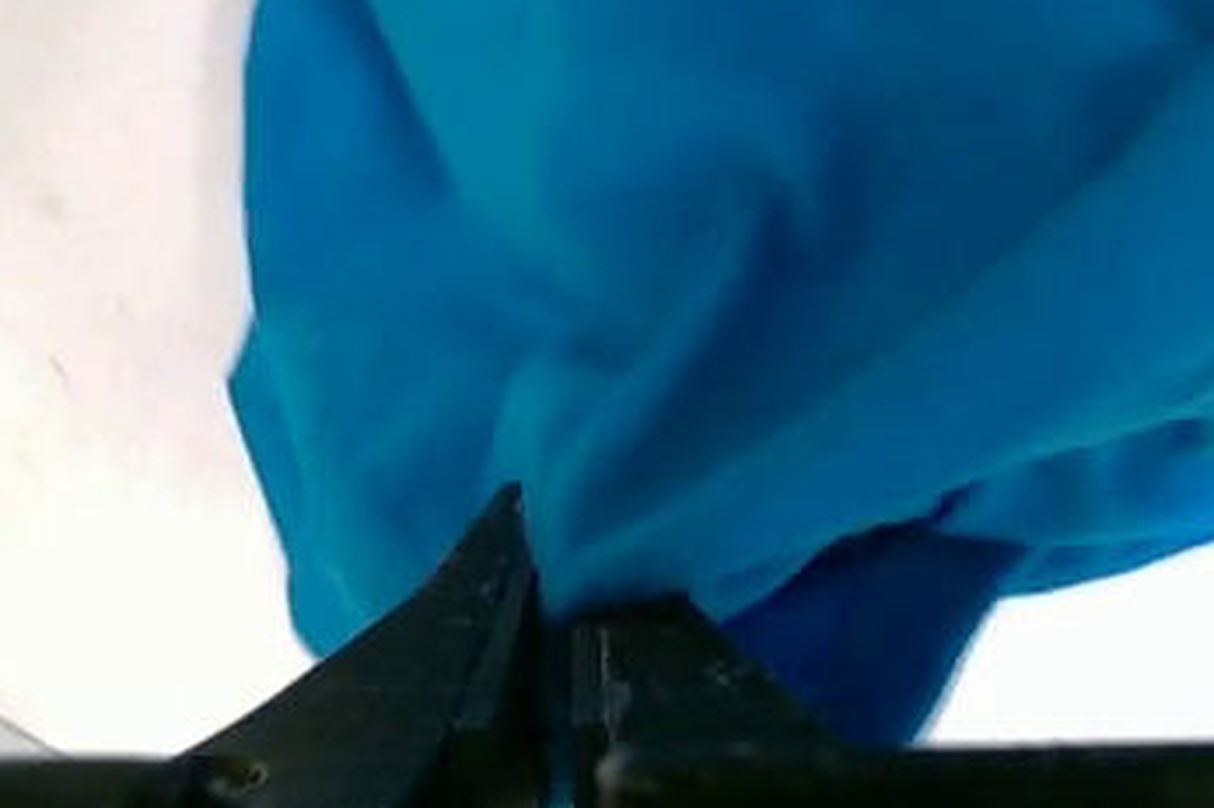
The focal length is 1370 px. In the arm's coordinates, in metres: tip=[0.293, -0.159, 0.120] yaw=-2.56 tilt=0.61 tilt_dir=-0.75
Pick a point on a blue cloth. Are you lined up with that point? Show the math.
Blue cloth: pixel (886, 106)
Going straight down, the gripper lands at: (675, 292)
Gap right in the image: about 0.035 m
Gap up in the image: about 0.037 m
Image right, in the arm's axes = (cos(yaw), sin(yaw)) = (cos(-2.56), sin(-2.56)) = (-0.836, -0.549)
Image up, in the arm's axes = (-sin(yaw), cos(yaw)) = (0.549, -0.836)
Move = gap right * image right + gap up * image up = 0.035 * (-0.836, -0.549) + 0.037 * (0.549, -0.836) = (-0.009, -0.050) m
New position = tip + move = (0.293, -0.159) + (-0.009, -0.050) = (0.284, -0.209) m
Distance to move = sqrt((-0.009)^2 + (-0.050)^2) = 0.051 m
Lined up (within 0.02 m)? 0.051 >= 0.02, so no
